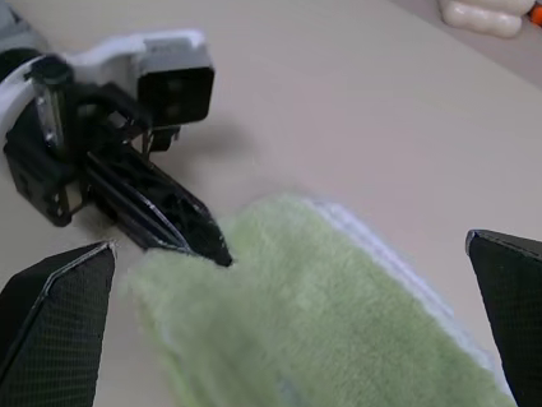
<question>Do you think the spot at (68, 368) or the spot at (262, 217) is closer to the camera?</question>
<answer>The spot at (68, 368)</answer>
<question>Compare the depth of the spot at (464, 387) and the spot at (251, 221); which is closer to the camera?</question>
<answer>The spot at (464, 387)</answer>
<question>Tell me the distance between the camera and the spot at (512, 269). Answer in millimeters.</question>
<answer>89 millimetres</answer>
